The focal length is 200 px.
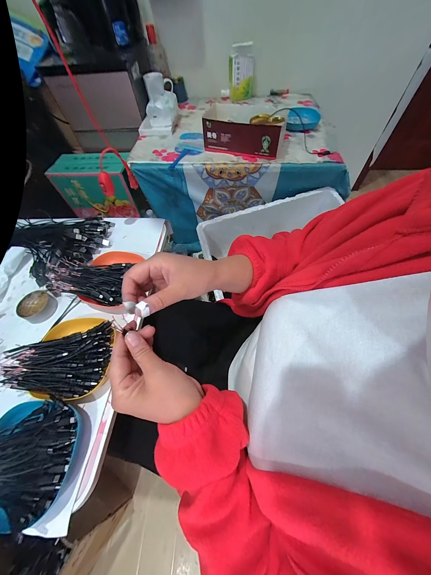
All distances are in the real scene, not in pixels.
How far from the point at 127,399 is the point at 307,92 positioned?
53.36 inches

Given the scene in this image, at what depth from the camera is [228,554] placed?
17.5 centimetres

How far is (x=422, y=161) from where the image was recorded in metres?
1.368

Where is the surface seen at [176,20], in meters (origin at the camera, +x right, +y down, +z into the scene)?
(-0.151, -1.047, 0.801)

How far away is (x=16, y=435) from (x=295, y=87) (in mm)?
1388

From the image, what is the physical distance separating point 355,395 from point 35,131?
50.30 inches

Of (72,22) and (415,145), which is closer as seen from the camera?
(72,22)

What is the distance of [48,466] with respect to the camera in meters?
0.282

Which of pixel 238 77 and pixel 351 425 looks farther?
pixel 238 77

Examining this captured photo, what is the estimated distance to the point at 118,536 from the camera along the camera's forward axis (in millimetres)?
600

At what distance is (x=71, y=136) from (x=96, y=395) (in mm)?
1025

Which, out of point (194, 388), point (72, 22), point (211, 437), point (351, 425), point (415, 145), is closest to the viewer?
point (351, 425)

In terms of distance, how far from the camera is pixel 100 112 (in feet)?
2.442

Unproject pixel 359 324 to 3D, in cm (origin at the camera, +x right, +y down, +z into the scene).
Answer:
(14.1, 3.7, 20.1)

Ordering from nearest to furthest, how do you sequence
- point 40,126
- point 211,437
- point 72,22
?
point 211,437 → point 72,22 → point 40,126

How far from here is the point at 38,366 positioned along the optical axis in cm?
33.5

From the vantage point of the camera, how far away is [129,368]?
22.2 centimetres

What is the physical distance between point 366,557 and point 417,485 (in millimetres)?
50

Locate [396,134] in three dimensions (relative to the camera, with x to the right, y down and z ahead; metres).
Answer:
(1.086, -0.919, 1.229)

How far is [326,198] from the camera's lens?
0.727m

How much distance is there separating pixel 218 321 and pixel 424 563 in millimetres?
398

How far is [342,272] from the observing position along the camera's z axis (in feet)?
0.718

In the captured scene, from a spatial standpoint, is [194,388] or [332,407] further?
[194,388]
